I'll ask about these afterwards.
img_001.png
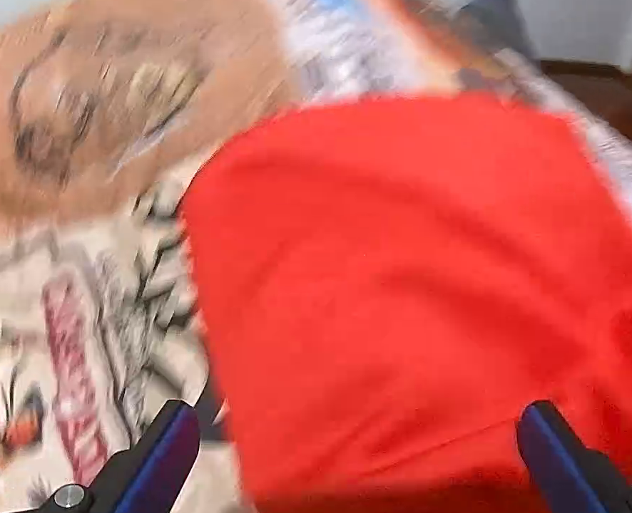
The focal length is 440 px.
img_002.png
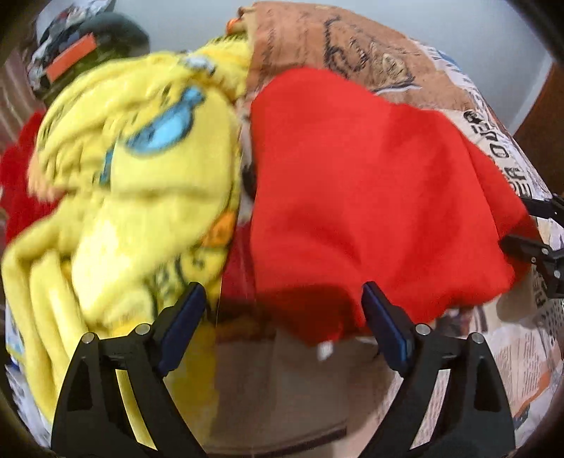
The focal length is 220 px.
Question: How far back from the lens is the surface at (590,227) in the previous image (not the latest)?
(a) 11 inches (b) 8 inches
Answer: (b) 8 inches

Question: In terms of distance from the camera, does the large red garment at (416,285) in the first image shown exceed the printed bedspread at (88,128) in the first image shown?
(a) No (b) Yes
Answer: (a) No

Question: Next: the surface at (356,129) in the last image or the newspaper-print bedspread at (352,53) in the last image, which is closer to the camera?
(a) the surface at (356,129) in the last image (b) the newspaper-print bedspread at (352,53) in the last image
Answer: (a) the surface at (356,129) in the last image

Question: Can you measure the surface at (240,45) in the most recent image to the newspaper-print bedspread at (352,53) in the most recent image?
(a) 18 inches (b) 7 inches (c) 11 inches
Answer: (b) 7 inches

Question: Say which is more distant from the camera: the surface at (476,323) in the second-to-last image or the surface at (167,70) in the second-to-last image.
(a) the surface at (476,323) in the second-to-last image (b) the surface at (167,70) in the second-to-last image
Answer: (b) the surface at (167,70) in the second-to-last image

